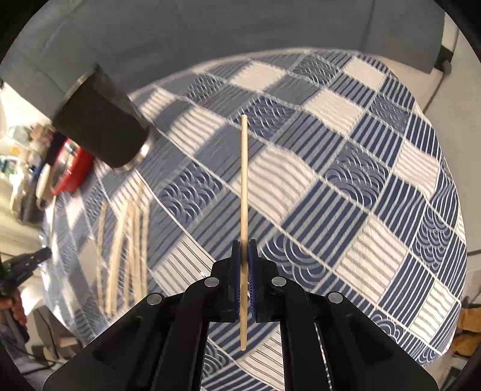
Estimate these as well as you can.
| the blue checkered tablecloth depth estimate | 18.1 cm |
